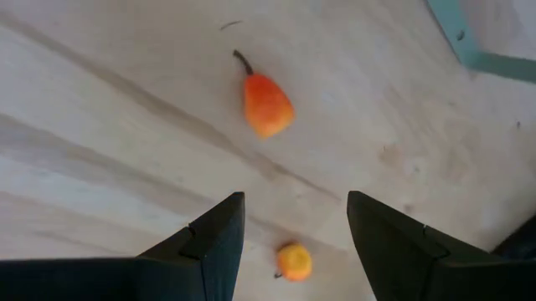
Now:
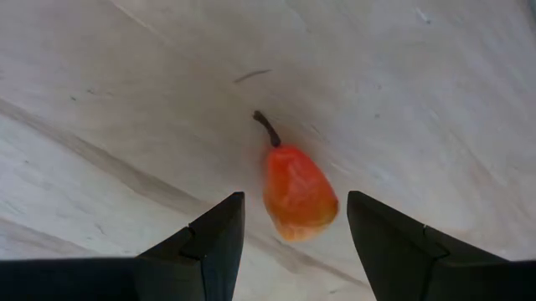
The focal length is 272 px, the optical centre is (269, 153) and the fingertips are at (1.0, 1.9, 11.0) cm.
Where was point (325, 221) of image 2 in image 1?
[287, 122]
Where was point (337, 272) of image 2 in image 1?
[303, 180]
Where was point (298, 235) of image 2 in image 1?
[268, 130]
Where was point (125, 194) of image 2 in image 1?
[141, 113]
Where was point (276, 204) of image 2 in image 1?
[251, 114]
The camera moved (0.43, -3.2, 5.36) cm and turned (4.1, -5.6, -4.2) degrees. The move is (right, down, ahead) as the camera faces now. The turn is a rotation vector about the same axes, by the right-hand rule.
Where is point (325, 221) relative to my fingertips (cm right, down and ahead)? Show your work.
In image 1: (287, 122)
Lens distortion: small
With the camera's turn undone = (287, 122) rotated by (-4.1, 5.6, 4.2) degrees = (315, 144)
Disparity in y = 144 - 221 = -77 px
Pixels from centre = 144 - 153 = -9 px
Depth = (focal length × move down - pixels from centre × move ahead) / disparity = (272 × (-3.2) - (-9) × 5.36) / (-77) = (-870.4 - (-48.24)) / (-77) = -822.16 / (-77) = 10.7 cm
Right of the camera = (x - centre x) × depth / focal length = (325 - 269) × 10.7 / 272 = 2.2 cm
Down from the camera = (y - centre y) × depth / focal length = (221 - 153) × 10.7 / 272 = 2.7 cm
From the fingertips = (right, down, depth) - fingertips = (2.2, 2.7, 10.7) - (1.0, 1.9, 11.0) = (1.2, 0.8, -0.3) cm
Would closing now pinch that exact spot? yes
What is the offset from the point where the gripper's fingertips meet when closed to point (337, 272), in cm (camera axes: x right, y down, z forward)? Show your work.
In image 1: (303, 180)
Lens distortion: small
With the camera's turn undone = (303, 180) rotated by (-4.1, 5.6, 4.2) degrees = (328, 204)
Disparity in y = 204 - 272 = -68 px
Pixels from centre = 204 - 153 = 51 px
Depth = (focal length × move down - pixels from centre × move ahead) / disparity = (272 × (-3.2) - 51 × 5.36) / (-68) = (-870.4 - 273.36) / (-68) = -1143.76 / (-68) = 16.8 cm
Right of the camera = (x - centre x) × depth / focal length = (337 - 269) × 16.8 / 272 = 4.2 cm
Down from the camera = (y - centre y) × depth / focal length = (272 - 153) × 16.8 / 272 = 7.4 cm
From the fingertips = (right, down, depth) - fingertips = (4.2, 7.4, 16.8) - (1.0, 1.9, 11.0) = (3.2, 5.5, 5.8) cm
Would closing now pinch that exact spot? no
